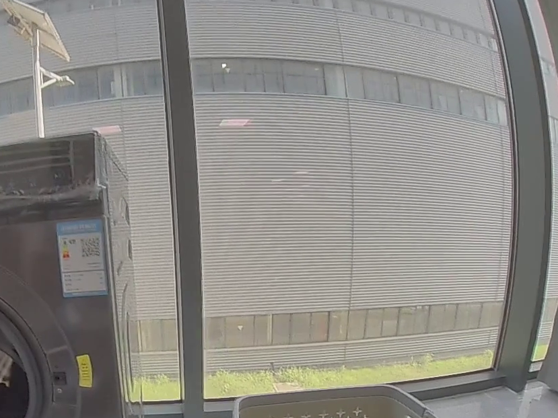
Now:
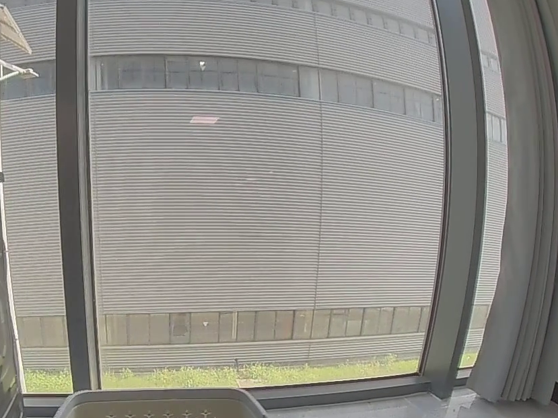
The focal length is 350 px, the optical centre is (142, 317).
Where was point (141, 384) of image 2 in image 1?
[243, 387]
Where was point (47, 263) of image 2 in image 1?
[154, 267]
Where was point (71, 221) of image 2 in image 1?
[189, 223]
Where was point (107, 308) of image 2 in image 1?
[213, 311]
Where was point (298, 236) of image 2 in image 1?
[392, 237]
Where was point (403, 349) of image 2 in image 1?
[480, 344]
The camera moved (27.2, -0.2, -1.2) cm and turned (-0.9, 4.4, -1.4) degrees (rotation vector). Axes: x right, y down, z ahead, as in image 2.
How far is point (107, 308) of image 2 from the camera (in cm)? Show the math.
Same point in image 1: (213, 311)
Lens distortion: small
With the camera's turn undone = (213, 311) rotated by (0.9, -4.4, 1.4) degrees = (186, 307)
Disparity in x = 186 - 107 = 79 px
Pixels from centre = 186 - 142 = 44 px
Depth = (focal length * move right - pixels from centre * move ahead) / disparity = (350 * 27.2 - 44 * (-1.2)) / 79 = (9520 - (-52.8)) / 79 = 9572.8 / 79 = 121.2 cm
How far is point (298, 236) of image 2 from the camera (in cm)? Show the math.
Same point in image 1: (392, 237)
Lens distortion: too large to triangulate
Depth ≈ 115.8 cm
